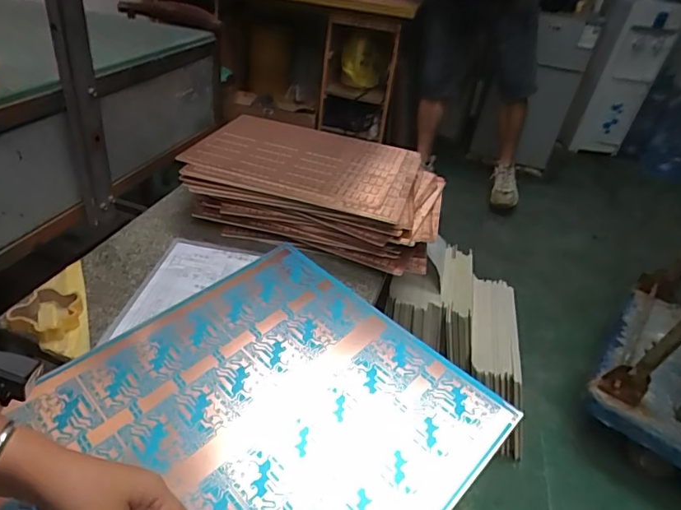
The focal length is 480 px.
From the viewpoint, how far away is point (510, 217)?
6.889 feet

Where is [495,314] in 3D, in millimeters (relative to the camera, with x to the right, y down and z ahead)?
(348, 136, 1116)

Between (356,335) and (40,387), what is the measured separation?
352 millimetres

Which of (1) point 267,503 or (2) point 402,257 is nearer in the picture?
(1) point 267,503

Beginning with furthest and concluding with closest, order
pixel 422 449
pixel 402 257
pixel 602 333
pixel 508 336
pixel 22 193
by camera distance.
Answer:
pixel 602 333
pixel 508 336
pixel 402 257
pixel 22 193
pixel 422 449

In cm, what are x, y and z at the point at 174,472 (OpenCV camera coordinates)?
(-15.7, 20.7, 44.1)

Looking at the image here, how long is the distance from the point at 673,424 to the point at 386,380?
77.8 cm

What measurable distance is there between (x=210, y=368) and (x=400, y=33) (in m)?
1.788

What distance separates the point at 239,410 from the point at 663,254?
5.455 feet

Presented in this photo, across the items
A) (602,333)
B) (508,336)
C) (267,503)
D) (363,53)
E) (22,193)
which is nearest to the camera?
(267,503)

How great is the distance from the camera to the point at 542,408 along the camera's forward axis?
1.224 meters

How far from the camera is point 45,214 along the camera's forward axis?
580 mm

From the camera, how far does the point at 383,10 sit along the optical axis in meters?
1.830

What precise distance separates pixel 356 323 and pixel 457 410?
151 mm

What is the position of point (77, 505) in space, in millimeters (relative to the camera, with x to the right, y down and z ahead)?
(-188, 179, 326)

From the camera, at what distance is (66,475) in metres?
0.334

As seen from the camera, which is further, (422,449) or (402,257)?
(402,257)

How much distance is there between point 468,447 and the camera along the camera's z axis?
0.494 m

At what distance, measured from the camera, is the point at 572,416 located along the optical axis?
4.062 feet

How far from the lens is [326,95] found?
214.2cm

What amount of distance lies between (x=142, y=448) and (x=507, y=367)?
75.6 centimetres

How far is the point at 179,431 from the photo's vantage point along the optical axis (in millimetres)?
470

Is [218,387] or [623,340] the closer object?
[218,387]
